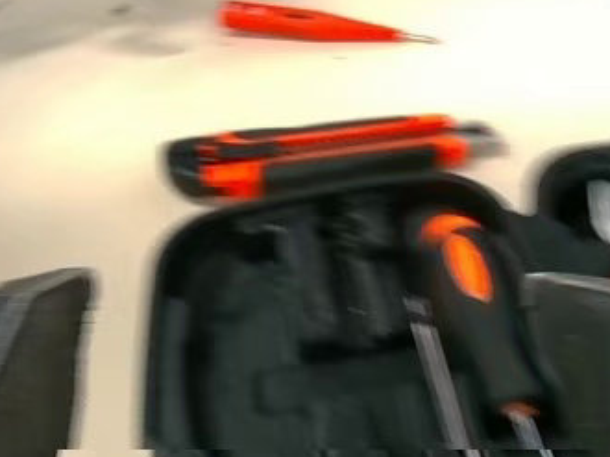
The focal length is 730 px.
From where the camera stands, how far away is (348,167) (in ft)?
1.070

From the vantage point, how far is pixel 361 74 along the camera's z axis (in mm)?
387

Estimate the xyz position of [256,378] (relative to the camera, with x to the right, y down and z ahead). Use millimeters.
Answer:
(-18, 55, 265)

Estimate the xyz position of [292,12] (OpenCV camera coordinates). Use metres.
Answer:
(-0.007, -0.118, 0.409)

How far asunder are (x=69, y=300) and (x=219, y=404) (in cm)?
17.4

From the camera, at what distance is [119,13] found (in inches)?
17.73

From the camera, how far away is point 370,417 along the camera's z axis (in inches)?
9.51

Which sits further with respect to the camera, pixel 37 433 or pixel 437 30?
pixel 437 30

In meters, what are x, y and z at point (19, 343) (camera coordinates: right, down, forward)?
(-0.029, 0.012, 0.072)

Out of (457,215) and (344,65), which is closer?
(457,215)

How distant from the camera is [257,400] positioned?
0.259m

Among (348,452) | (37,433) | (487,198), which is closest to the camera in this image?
(37,433)

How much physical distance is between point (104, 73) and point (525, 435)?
0.297 m

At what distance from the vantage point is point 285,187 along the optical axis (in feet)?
1.055

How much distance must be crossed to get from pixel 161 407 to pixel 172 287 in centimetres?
5.5

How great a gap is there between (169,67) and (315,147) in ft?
0.391

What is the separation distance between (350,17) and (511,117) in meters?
0.109

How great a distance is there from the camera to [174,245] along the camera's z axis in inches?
11.09

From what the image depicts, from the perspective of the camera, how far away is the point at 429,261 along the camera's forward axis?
277mm

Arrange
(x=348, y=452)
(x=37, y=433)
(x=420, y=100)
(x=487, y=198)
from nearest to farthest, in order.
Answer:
(x=37, y=433) → (x=348, y=452) → (x=487, y=198) → (x=420, y=100)

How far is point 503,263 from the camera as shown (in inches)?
10.74

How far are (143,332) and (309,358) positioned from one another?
0.199ft

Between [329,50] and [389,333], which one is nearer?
[389,333]
